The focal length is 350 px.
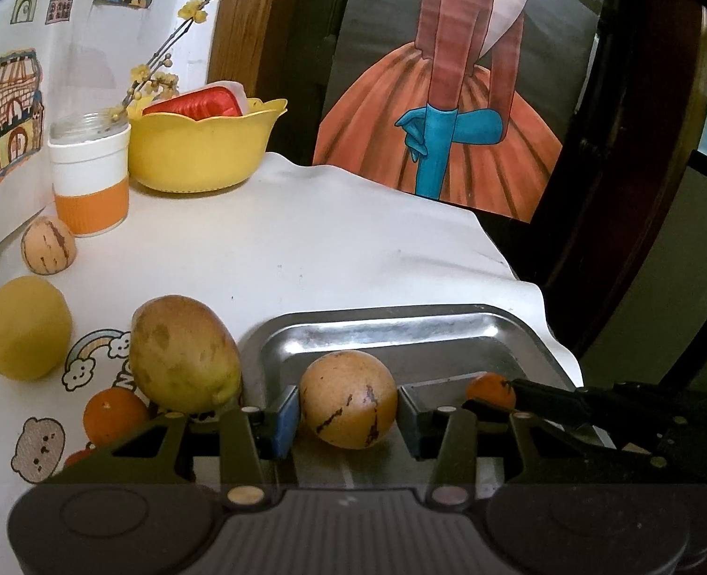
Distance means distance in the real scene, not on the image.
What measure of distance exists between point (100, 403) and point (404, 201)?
427 mm

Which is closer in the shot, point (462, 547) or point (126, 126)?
point (462, 547)

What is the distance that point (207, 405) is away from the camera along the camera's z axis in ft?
0.445

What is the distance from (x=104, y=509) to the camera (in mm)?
42

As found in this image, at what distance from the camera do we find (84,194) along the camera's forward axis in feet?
0.736

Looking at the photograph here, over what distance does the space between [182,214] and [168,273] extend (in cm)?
10.5

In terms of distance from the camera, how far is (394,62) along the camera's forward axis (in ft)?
1.978

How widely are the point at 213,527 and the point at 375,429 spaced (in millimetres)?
99

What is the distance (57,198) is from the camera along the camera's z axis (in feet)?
0.717

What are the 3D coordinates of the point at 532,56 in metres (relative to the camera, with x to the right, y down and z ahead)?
(0.407, -0.533, 0.587)

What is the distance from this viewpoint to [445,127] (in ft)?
2.275

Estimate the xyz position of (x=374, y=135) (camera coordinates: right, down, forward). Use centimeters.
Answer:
(4.6, -32.7, 69.7)

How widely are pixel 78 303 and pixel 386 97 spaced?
0.667 metres

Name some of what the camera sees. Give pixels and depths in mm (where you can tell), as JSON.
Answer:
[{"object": "round tan melon-like fruit", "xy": [348, 400], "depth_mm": 136}, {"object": "white cloth", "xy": [322, 247], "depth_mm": 312}, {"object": "lemon", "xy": [26, 327]}, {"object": "blotchy mango", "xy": [183, 353], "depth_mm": 126}]

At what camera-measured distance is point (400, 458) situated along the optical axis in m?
0.154

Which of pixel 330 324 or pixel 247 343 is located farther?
pixel 330 324

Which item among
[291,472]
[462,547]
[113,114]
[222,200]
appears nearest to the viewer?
[462,547]

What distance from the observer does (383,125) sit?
2.249 feet
